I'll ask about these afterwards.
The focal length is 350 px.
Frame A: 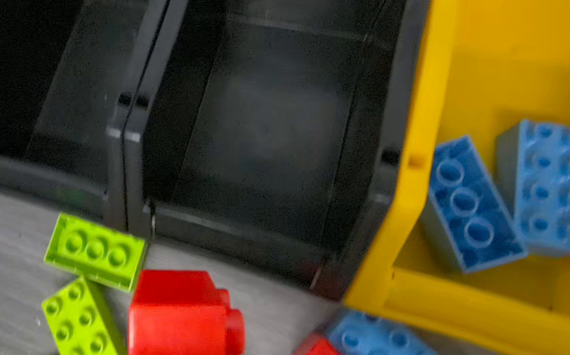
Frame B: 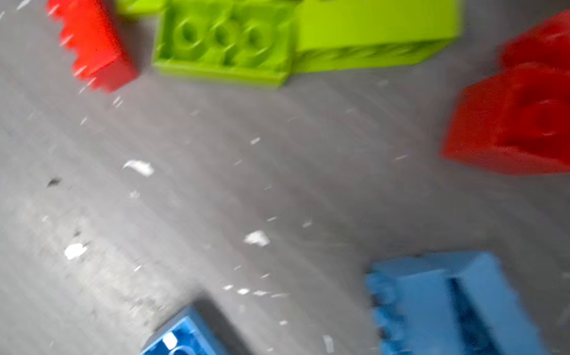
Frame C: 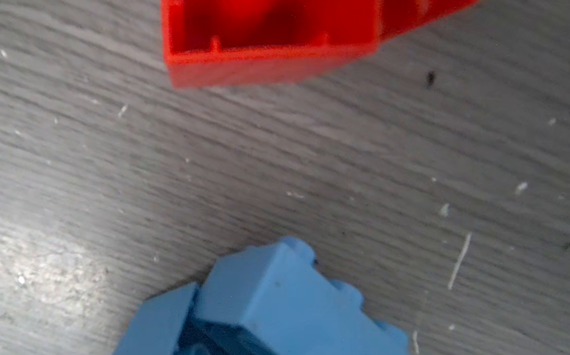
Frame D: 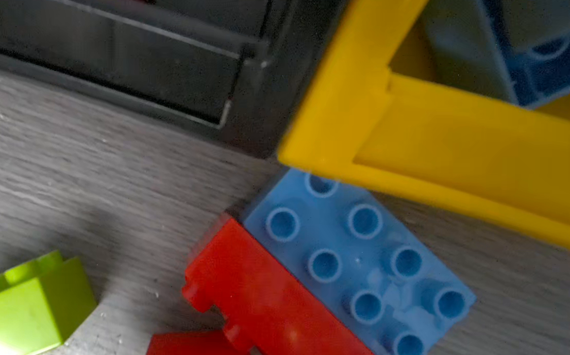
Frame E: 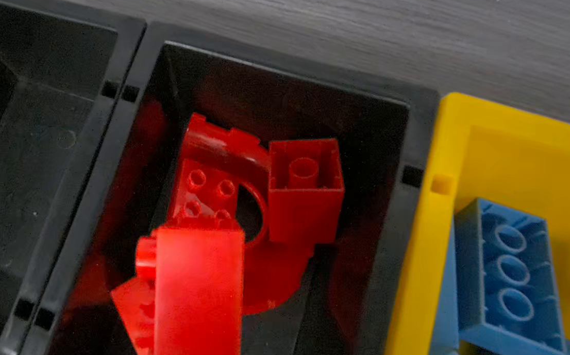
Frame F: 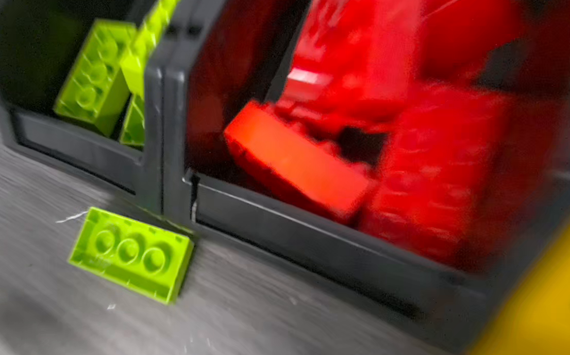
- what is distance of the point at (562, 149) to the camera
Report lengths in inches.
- Around 4.2 inches.
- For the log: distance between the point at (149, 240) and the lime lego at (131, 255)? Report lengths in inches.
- Around 0.5 inches.
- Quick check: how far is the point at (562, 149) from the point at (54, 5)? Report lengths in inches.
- Around 8.7 inches.
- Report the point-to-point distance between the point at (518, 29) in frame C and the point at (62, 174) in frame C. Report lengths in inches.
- Around 4.9 inches.
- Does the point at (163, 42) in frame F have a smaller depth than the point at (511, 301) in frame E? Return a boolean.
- True
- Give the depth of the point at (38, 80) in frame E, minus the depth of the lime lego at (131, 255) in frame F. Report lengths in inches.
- 1.4 inches.
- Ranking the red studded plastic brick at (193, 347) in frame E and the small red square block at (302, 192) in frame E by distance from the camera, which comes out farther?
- The small red square block.
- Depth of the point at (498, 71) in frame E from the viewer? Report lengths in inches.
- Around 10.4 inches.
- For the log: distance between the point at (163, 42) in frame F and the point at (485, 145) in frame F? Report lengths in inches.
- Around 4.9 inches.
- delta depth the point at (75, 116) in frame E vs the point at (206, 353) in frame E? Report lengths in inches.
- Around 5.2 inches.
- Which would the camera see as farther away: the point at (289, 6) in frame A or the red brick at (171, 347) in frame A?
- The point at (289, 6) in frame A.
